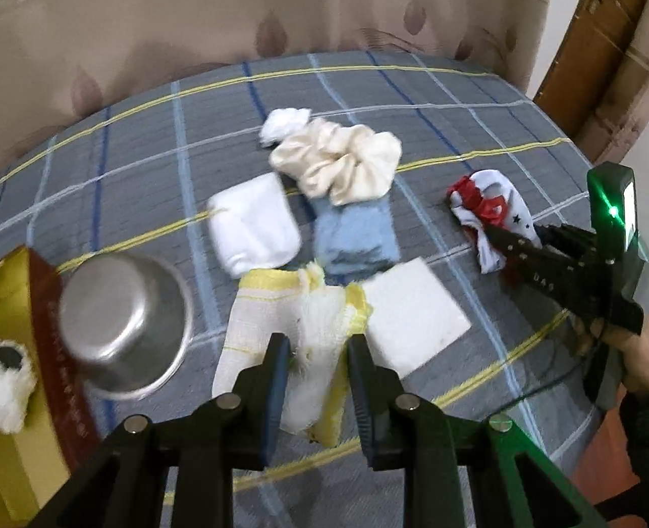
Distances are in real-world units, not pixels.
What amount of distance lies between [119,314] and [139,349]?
2.8 cm

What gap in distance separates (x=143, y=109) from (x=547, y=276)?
0.493 metres

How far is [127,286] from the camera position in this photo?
0.185m

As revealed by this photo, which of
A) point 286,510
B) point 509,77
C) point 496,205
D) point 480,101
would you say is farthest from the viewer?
point 509,77

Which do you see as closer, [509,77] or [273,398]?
[273,398]

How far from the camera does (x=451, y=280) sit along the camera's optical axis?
0.843 ft

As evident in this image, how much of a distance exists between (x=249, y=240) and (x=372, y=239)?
9.4 cm

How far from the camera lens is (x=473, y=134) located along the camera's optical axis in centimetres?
37.5

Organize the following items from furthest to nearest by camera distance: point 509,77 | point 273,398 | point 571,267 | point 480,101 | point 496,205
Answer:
point 509,77 → point 480,101 → point 496,205 → point 571,267 → point 273,398

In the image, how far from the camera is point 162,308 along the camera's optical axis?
198 millimetres

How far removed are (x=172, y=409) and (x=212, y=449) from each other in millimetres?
164

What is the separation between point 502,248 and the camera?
0.253 meters

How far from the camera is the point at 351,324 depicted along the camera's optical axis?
0.421ft

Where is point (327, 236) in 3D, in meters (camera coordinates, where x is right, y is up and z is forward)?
(0.003, 0.021, 0.236)

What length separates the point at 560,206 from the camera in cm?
32.4

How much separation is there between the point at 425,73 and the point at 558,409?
531 mm

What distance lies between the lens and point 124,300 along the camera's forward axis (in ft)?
0.592

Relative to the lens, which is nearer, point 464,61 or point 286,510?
point 286,510

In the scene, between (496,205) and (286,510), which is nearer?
(286,510)

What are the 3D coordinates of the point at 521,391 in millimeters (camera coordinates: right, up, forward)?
(168, -109, 208)

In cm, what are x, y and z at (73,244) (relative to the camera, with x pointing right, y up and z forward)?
(-25.4, 1.8, 23.8)

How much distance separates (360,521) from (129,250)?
0.290m

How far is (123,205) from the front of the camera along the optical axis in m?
0.265
